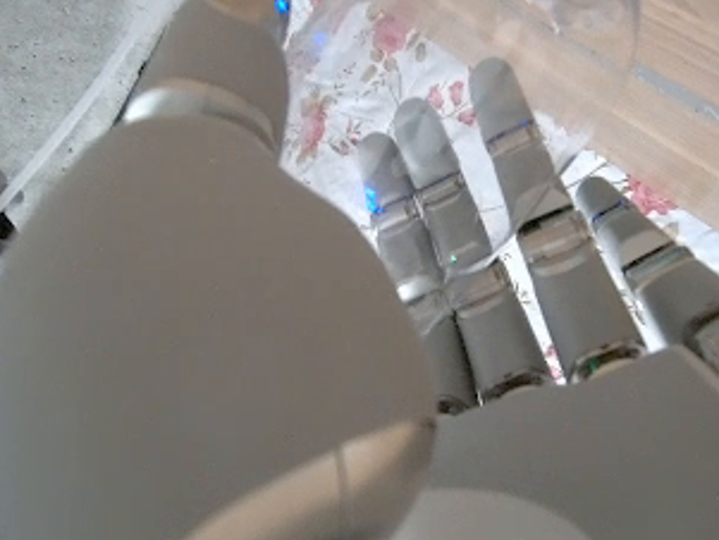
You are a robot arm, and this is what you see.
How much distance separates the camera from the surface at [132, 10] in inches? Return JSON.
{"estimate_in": 34.9}
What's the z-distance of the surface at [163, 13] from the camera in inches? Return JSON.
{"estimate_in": 36.4}
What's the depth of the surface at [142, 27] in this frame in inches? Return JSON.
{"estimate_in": 36.0}
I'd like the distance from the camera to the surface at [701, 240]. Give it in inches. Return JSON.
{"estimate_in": 18.8}
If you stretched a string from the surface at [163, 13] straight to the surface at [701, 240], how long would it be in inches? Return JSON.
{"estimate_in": 34.3}
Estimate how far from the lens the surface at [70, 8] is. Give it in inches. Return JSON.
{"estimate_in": 32.5}
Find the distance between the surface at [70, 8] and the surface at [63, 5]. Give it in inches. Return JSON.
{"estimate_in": 0.4}
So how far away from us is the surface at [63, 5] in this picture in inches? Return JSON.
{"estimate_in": 32.1}
